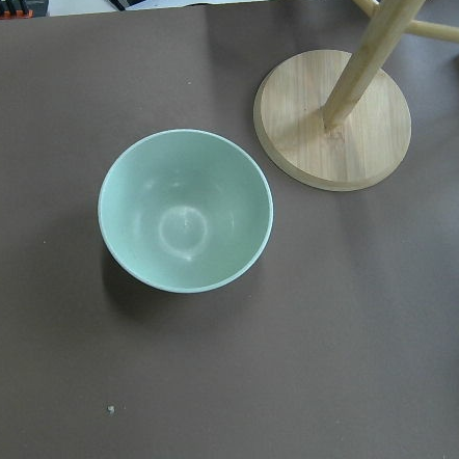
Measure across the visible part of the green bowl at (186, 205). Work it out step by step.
Real span ≈ 13.2 cm
Opposite edges: (99, 211), (272, 211)
Span in pixels = 272 - 99 = 173 px
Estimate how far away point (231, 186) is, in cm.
39.9
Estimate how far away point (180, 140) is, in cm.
39.3
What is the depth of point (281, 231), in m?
0.42
